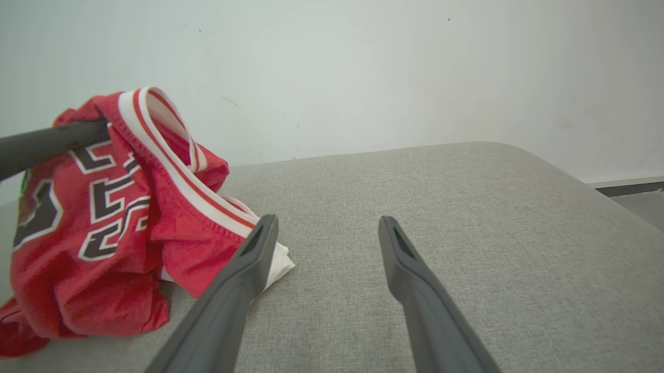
How far away from the viewer does the point at column 470, row 188 sit in cm?
30.0 cm, roughly.
What is the distance between the point at column 389, row 23 and the garment at column 104, row 218, measured point to point in cm?
I'd say 61.2 cm.
From the camera, how far is the garment at column 104, row 218 in cm?
Close to 16.1 cm.
whats closer to the camera the point at column 389, row 23 or the point at column 208, row 237
It looks like the point at column 208, row 237 is nearer.
Distance, the point at column 535, row 223 to the point at column 470, row 188 in cm?
That's roughly 7.5 cm.
How far away from the viewer does the point at column 535, row 223 sit in cm?
I'd estimate 24.1 cm.
Estimate the camera's range to the point at column 563, row 340. (Unit: cm)
The camera is 15.2 cm from the point at column 563, row 340.
distance from the point at column 208, row 237 to the point at column 563, row 340 in cm?
It's about 23.8 cm.
